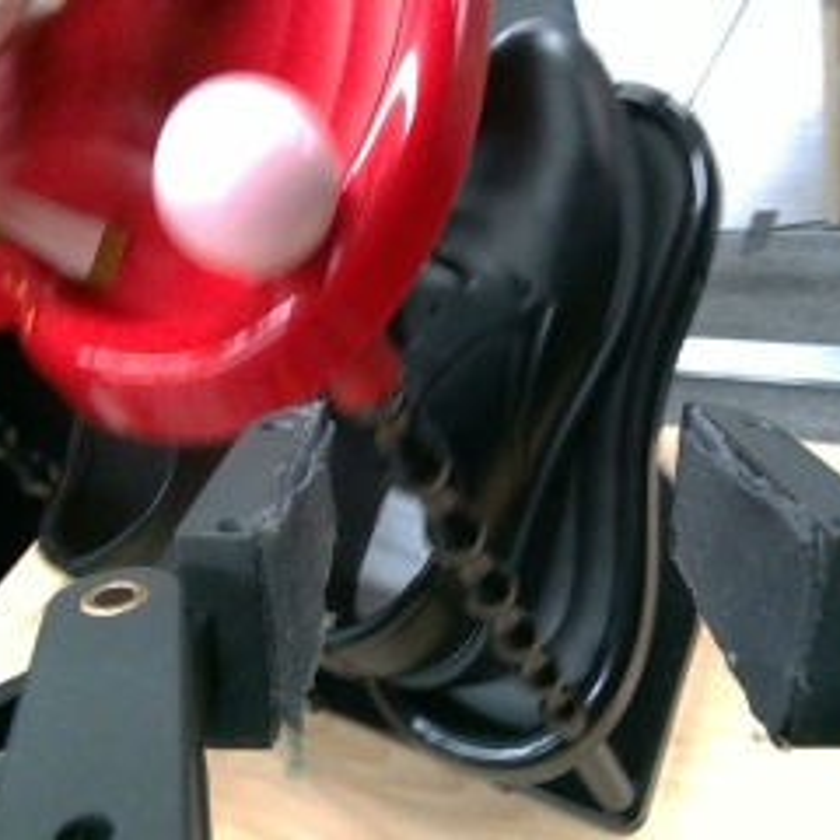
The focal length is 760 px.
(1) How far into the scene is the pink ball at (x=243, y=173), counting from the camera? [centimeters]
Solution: Approximately 12.1 centimeters.
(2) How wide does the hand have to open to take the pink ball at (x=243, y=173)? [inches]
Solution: Approximately 1.2 inches.
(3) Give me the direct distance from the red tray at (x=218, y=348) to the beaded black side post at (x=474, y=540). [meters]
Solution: Approximately 0.089 meters.
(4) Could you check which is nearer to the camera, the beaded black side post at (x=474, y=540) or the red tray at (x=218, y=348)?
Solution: The red tray.
